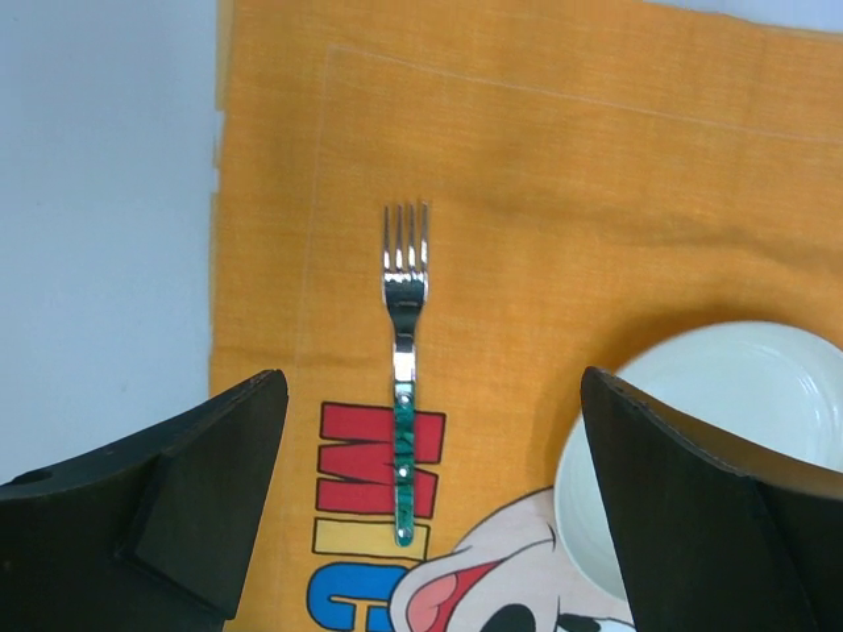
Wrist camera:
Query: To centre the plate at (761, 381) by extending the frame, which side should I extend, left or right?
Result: right
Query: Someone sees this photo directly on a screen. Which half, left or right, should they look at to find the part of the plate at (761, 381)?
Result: right
